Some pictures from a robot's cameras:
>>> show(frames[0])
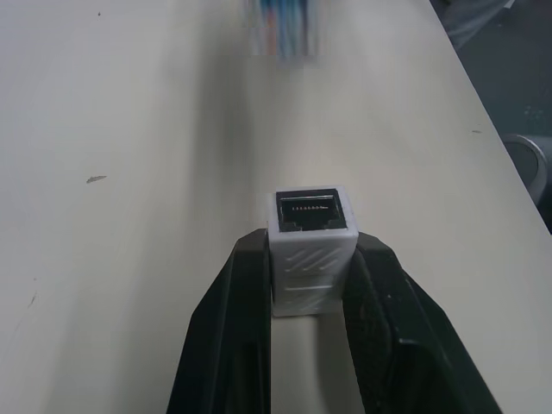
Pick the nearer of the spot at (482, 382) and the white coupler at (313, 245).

The spot at (482, 382)

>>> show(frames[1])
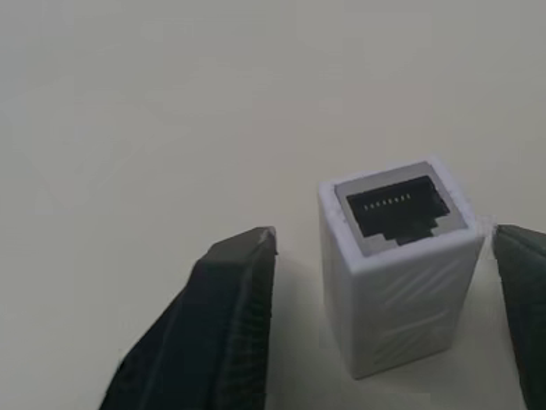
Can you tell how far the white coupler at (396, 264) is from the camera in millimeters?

78 millimetres

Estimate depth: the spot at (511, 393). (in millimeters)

90 millimetres

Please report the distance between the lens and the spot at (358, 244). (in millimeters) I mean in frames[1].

80 millimetres

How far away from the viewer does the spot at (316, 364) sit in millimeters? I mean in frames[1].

99 millimetres

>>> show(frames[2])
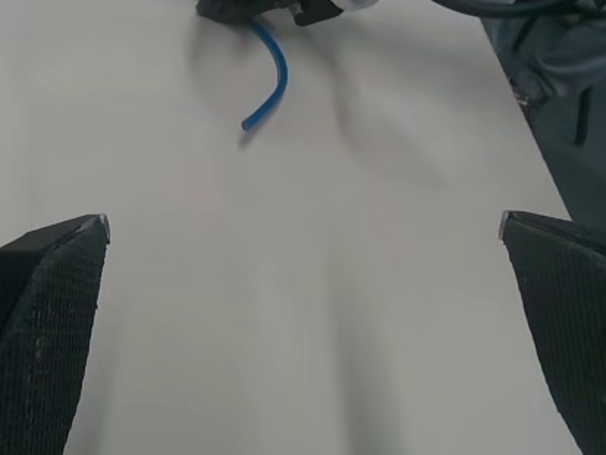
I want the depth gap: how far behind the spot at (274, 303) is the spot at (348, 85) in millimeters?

94 millimetres

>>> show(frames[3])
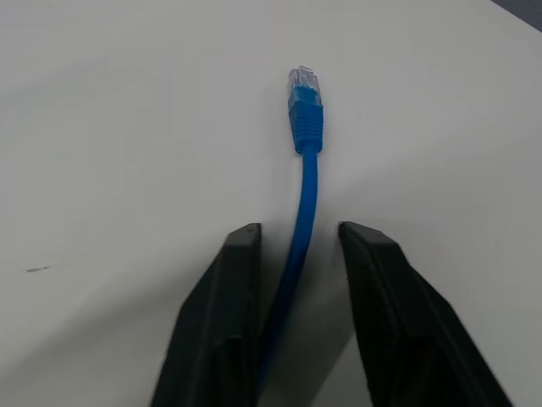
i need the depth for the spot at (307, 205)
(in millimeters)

97 millimetres

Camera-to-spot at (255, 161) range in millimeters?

112 millimetres

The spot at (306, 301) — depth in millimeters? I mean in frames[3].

91 millimetres

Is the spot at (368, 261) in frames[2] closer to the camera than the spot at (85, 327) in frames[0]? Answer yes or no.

No

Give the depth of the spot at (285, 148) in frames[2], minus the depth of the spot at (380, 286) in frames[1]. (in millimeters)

177 millimetres

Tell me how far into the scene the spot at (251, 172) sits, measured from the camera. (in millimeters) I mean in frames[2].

246 millimetres

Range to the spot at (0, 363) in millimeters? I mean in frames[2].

61 millimetres

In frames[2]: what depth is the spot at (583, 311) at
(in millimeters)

80 millimetres

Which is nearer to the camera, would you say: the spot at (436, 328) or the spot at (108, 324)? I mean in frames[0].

The spot at (436, 328)

